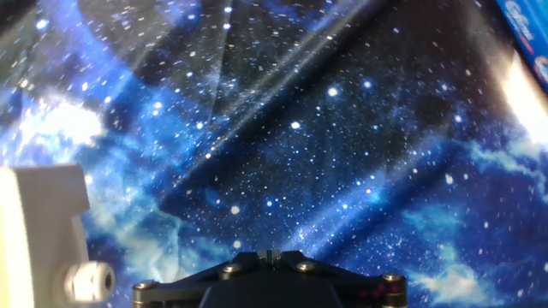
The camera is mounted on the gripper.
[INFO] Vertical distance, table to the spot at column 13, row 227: 7 inches
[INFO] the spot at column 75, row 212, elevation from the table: 5 inches
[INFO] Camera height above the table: 17 inches
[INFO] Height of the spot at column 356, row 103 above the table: 0 inches
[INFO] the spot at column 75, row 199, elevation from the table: 5 inches
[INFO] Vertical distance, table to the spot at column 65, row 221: 6 inches
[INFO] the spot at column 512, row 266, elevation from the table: 0 inches
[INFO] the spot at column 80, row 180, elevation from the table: 4 inches
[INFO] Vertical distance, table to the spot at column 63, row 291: 7 inches
